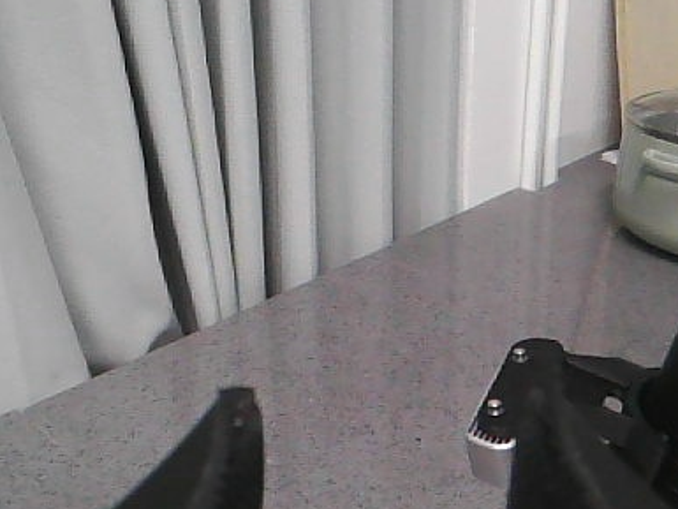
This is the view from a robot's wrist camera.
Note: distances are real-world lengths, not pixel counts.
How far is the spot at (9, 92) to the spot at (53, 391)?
That's roughly 9.2 in.
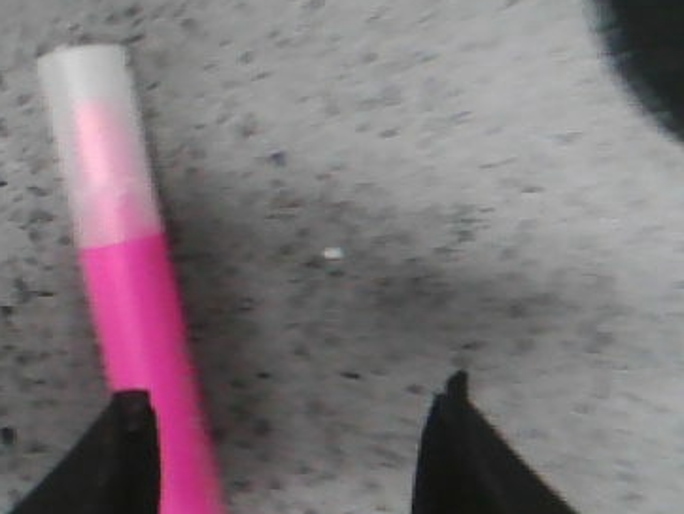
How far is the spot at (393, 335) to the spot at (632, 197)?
That's roughly 2.5 in.
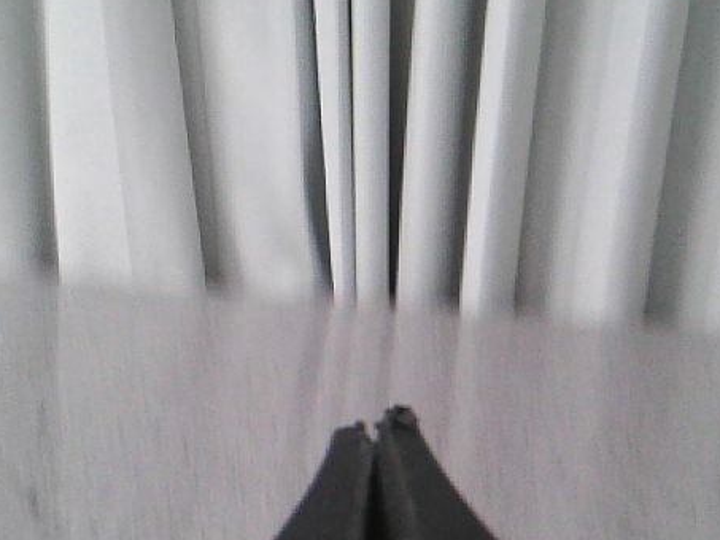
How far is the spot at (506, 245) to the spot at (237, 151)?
That's roughly 10.2 in.
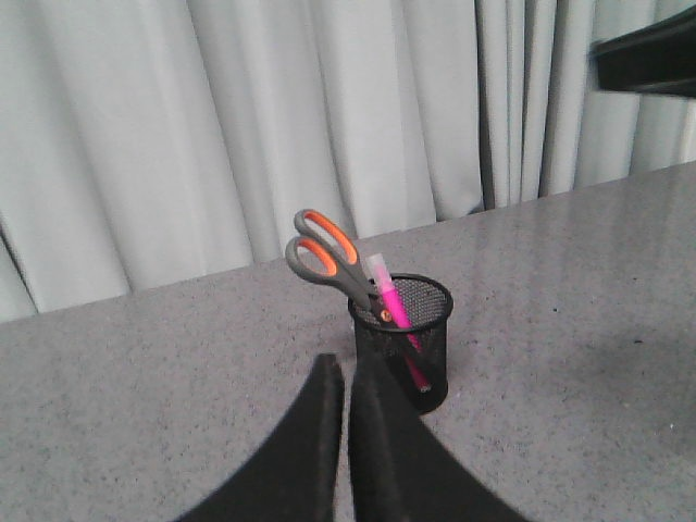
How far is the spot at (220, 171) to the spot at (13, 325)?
That's roughly 11.7 in.
